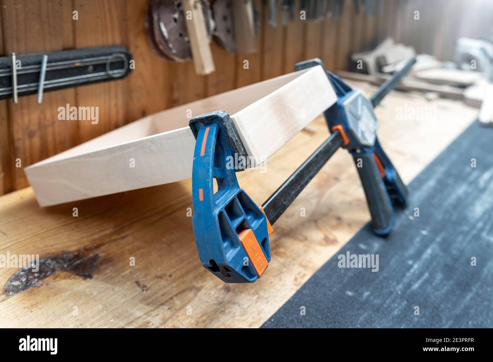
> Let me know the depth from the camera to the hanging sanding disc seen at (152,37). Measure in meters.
Approximately 1.57 metres.
